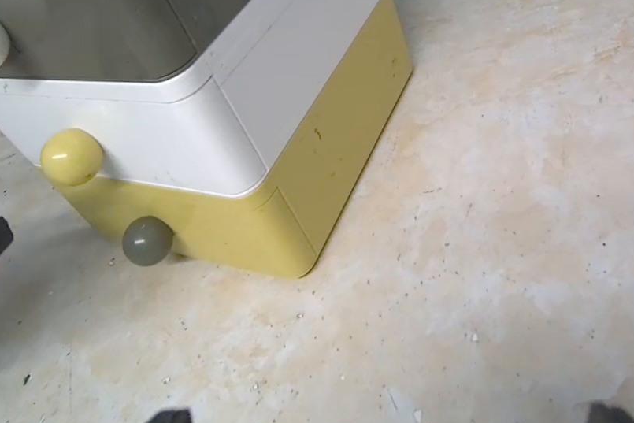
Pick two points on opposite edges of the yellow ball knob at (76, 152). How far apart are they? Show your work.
True size ≈ 3.3 cm
Edge pixels: (46, 175), (95, 140)
Size in pixels = √((95 - 46)² + (175 - 140)²) = 60 px
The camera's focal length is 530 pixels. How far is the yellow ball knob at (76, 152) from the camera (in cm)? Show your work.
Depth = focal length × true size / size in pixels = 530 × 3.3 / 60 = 29.1 cm
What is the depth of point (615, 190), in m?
0.30
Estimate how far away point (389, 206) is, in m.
0.34
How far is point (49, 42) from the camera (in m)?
0.24
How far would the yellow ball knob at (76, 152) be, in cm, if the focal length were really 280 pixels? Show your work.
Depth = focal length × true size / size in pixels = 280 × 3.3 / 60 = 15.4 cm
